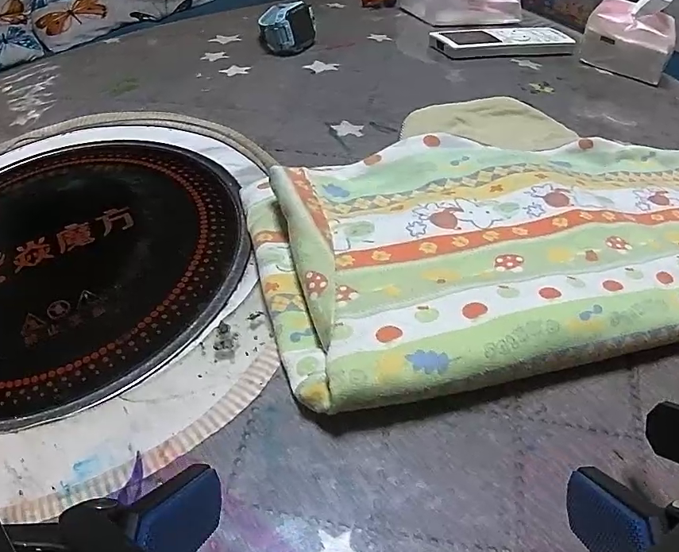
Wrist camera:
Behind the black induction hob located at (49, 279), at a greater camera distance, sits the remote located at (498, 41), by 23.8 cm.
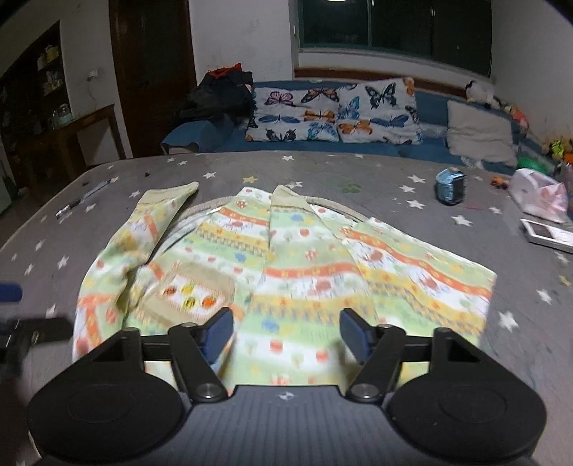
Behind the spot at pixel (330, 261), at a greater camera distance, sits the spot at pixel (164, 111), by 176.5 cm.
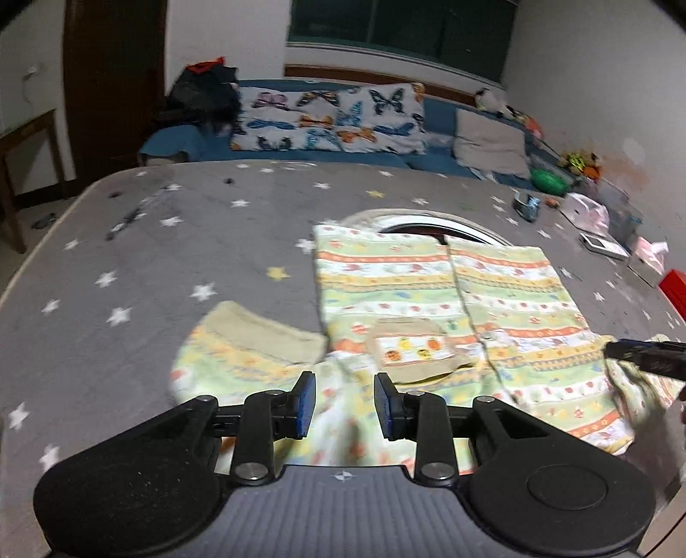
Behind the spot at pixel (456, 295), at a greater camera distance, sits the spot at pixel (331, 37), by 161.1 cm.
